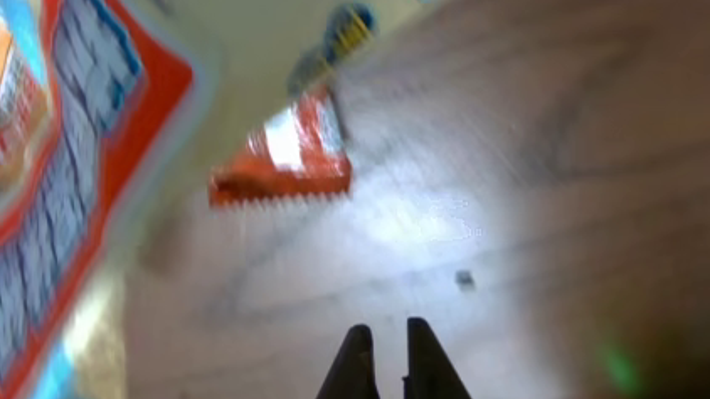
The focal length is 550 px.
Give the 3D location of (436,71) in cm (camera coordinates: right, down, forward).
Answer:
(2.7, -4.3, 18.0)

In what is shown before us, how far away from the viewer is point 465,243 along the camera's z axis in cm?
21.4

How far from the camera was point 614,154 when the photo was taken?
198 mm

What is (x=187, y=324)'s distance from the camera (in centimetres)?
23.0

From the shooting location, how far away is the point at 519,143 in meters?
0.194

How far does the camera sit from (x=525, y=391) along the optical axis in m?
0.257

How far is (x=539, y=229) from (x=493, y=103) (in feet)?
0.190

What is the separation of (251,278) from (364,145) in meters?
0.072

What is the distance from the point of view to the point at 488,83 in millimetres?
182

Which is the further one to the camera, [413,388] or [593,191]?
[593,191]

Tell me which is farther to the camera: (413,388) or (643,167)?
(643,167)

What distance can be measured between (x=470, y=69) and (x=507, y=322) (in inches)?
4.50

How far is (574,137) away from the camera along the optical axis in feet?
0.635

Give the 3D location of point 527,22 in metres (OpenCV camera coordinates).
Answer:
(0.056, -0.057, 0.172)

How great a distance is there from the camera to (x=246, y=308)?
0.744ft

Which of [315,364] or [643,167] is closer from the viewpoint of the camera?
[643,167]

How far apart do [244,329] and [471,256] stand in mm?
99

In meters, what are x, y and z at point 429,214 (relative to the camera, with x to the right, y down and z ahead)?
(0.029, 0.006, 0.207)

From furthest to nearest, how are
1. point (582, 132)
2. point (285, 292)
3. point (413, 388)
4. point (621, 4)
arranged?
point (285, 292)
point (582, 132)
point (621, 4)
point (413, 388)

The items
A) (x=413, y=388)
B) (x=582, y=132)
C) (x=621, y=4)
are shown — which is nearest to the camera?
(x=413, y=388)

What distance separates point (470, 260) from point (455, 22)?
0.094 meters

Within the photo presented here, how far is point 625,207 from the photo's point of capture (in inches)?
8.24

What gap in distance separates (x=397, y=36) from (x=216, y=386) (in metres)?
0.171
